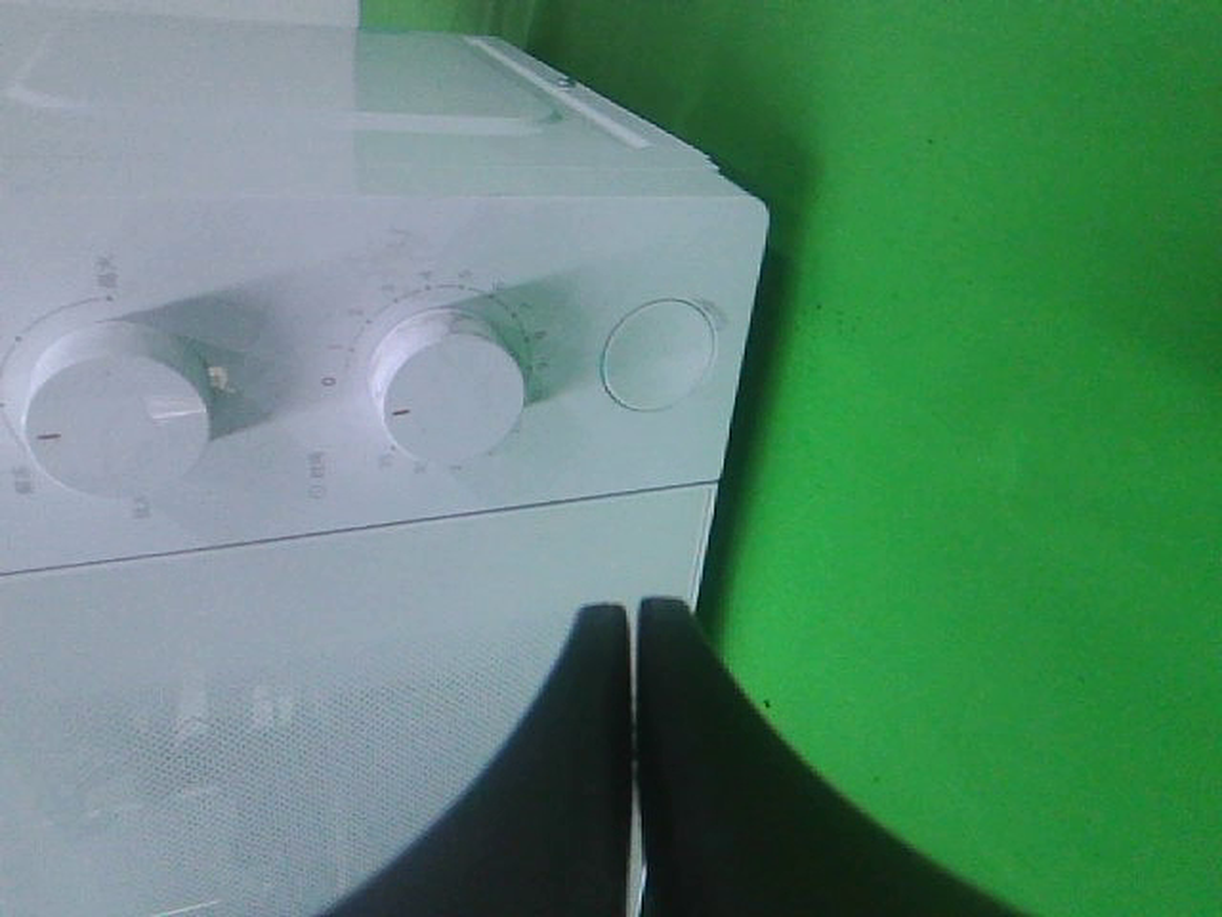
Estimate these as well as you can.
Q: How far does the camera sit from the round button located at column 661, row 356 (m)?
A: I'd estimate 0.27 m.
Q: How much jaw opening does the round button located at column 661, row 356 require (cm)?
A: I'd put it at 3 cm.
